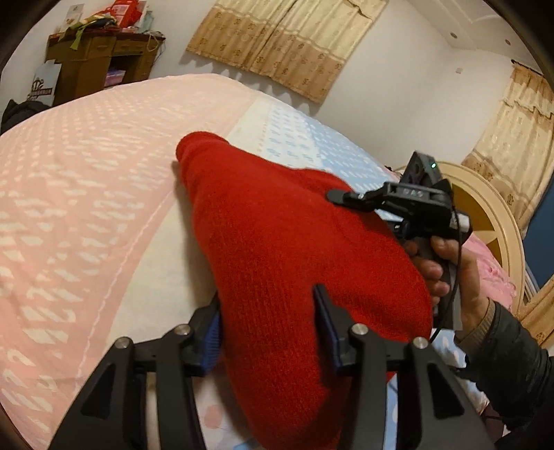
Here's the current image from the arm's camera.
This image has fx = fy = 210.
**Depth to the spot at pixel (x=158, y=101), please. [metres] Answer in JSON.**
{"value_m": 0.260}

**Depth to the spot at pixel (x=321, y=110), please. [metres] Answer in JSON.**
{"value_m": 1.628}

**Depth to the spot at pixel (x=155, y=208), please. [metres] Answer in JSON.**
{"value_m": 0.129}

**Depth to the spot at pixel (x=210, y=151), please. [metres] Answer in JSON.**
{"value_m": 0.138}

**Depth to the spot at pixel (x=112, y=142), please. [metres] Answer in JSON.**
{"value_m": 0.143}

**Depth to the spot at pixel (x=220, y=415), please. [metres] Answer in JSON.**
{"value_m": 0.070}

